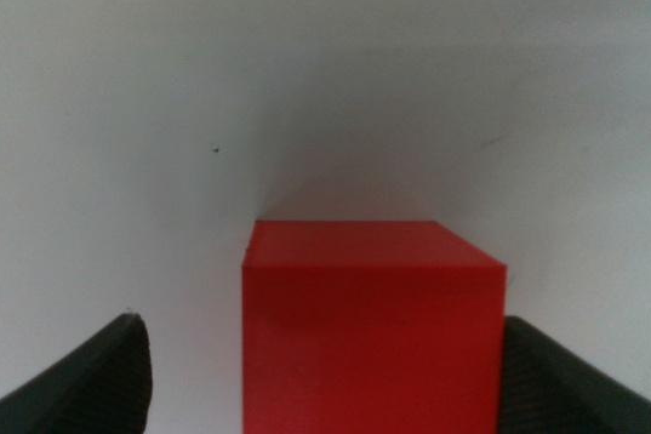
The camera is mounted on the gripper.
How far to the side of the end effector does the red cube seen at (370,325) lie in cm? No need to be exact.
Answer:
right: 1
